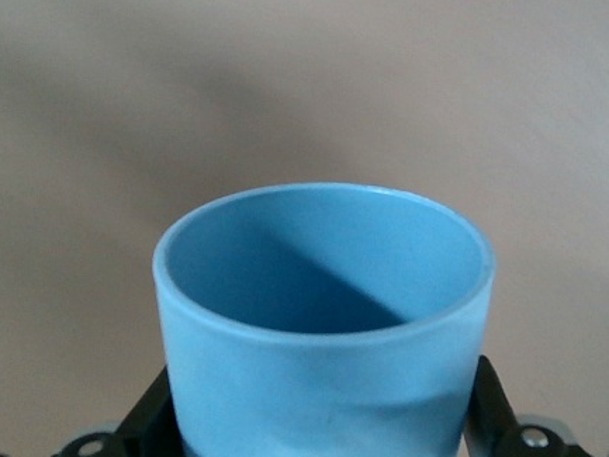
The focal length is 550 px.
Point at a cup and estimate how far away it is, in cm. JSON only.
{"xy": [322, 307], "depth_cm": 16.5}
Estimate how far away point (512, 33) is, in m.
0.32
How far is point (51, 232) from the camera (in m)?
0.39
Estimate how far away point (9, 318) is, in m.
0.41
